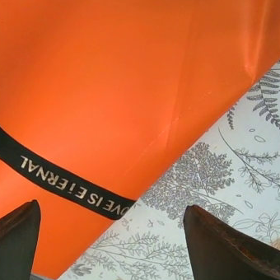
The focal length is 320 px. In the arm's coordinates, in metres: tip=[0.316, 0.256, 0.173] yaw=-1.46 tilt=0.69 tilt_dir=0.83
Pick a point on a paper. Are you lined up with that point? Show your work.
Paper: pixel (121, 80)
Where the gripper would land if lowered vertically: (192, 141)
Gap right in the picture ≈ -0.050 m
Gap up in the picture ≈ 0.047 m
Picture right, in the arm's axes = (cos(yaw), sin(yaw)) = (cos(-1.46), sin(-1.46)) = (0.111, -0.994)
Picture up, in the arm's axes = (-sin(yaw), cos(yaw)) = (0.994, 0.111)
Move = gap right × picture right + gap up × picture up = -0.050 × (0.111, -0.994) + 0.047 × (0.994, 0.111) = (0.041, 0.055) m
New position = tip + move = (0.316, 0.256) + (0.041, 0.055) = (0.357, 0.311) m
Length of the move = √(0.041² + 0.055²) = 0.069 m
Lined up (within 0.02 m)? 0.069 ≥ 0.02, so no
